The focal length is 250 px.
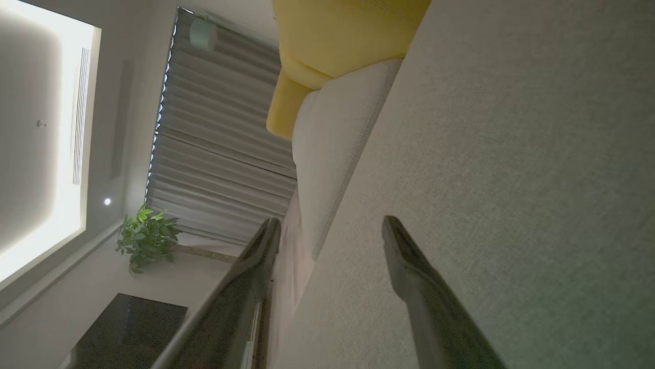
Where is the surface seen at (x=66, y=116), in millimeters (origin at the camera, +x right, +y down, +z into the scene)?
(-2493, -844, 2291)

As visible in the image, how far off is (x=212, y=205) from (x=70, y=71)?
7.031 feet

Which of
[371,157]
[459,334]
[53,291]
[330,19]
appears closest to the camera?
[459,334]

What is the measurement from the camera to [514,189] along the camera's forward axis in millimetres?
143

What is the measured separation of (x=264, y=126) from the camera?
349.9 centimetres

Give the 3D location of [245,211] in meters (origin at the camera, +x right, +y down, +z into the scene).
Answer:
(-1.274, 0.099, 3.913)

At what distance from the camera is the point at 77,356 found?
1912mm

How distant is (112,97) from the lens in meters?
2.725

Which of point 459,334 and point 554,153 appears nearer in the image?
point 459,334

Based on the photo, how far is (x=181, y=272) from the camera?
3.182 metres

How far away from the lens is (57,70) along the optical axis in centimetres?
201.9

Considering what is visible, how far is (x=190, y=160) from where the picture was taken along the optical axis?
11.592 feet

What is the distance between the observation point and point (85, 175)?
8.713 ft

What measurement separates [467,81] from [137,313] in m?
3.197

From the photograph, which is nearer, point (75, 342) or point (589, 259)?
point (589, 259)

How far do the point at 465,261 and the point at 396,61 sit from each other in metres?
0.533

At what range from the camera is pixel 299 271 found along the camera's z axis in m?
2.102

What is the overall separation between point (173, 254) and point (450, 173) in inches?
155.48

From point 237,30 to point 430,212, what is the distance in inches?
141.24

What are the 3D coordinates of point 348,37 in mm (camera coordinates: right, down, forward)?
(50, -416, 622)

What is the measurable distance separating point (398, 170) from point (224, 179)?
3.801m

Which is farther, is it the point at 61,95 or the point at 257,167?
the point at 257,167

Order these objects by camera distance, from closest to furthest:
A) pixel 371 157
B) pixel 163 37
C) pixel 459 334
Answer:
pixel 459 334 < pixel 371 157 < pixel 163 37
